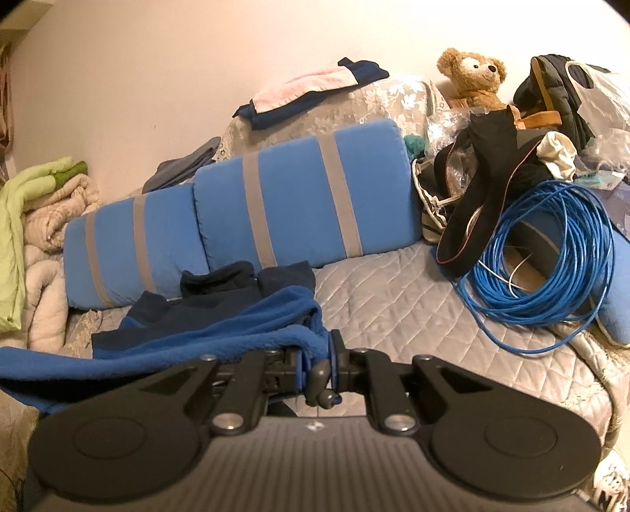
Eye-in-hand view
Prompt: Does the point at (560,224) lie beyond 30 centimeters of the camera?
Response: yes

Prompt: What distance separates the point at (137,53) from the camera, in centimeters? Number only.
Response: 84.7

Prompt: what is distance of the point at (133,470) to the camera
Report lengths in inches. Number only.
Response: 1.5

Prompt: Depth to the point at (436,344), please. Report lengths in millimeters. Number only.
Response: 437

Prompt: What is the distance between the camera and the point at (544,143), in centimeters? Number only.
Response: 42.9

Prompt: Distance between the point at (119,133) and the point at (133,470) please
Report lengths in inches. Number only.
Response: 56.0

